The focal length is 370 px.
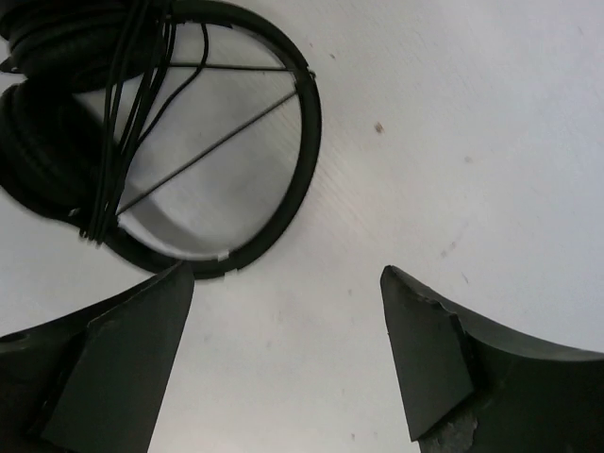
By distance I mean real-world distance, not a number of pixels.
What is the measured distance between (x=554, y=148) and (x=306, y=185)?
202mm

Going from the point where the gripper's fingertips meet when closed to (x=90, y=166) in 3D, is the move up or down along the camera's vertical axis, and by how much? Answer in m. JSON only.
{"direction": "up", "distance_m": 0.052}

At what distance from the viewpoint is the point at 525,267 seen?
318 millimetres

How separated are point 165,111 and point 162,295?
15.7 cm

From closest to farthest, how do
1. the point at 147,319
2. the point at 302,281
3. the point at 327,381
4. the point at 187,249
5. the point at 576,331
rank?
the point at 147,319, the point at 187,249, the point at 302,281, the point at 327,381, the point at 576,331

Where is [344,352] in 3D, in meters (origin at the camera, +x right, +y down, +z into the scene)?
(0.036, 0.101, 0.312)

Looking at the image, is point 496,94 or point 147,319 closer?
point 147,319

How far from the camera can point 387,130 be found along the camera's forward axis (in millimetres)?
262

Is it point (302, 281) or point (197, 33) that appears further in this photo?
point (302, 281)

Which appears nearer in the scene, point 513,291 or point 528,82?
point 528,82

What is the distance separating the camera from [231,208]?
259mm

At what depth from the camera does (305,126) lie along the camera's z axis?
248 mm

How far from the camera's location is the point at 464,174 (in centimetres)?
28.2

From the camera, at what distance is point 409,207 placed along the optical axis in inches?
11.11

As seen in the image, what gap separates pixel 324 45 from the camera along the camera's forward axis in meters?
0.238

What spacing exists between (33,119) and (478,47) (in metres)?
0.275

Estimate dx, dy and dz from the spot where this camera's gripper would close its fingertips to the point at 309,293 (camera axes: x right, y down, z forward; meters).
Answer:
(0.012, 0.032, 0.140)

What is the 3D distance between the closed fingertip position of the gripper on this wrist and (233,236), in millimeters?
124

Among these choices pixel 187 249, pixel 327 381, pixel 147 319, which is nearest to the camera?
pixel 147 319

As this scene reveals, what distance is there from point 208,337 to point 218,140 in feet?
0.489

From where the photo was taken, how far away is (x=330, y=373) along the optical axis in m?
0.315

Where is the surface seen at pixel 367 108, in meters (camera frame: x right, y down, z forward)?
(0.045, -0.086, 0.255)

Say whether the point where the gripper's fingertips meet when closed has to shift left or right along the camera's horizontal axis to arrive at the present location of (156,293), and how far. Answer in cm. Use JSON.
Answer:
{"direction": "left", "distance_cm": 3.9}

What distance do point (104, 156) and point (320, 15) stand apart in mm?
157

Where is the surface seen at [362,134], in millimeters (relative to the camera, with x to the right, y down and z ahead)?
(43, -69, 260)

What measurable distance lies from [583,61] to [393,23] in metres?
0.153

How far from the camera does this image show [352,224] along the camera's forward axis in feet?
0.913
